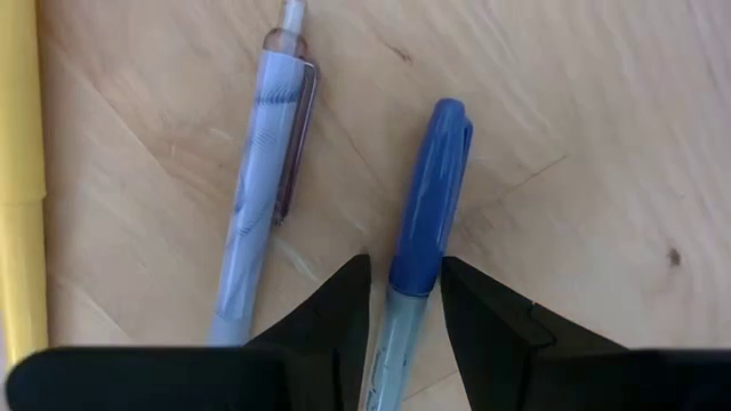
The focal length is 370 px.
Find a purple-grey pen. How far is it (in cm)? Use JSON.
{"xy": [262, 195], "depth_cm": 9.7}
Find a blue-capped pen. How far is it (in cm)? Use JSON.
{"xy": [428, 217], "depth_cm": 9.5}
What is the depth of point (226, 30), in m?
0.09
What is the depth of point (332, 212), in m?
0.10
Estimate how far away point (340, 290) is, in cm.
7.9
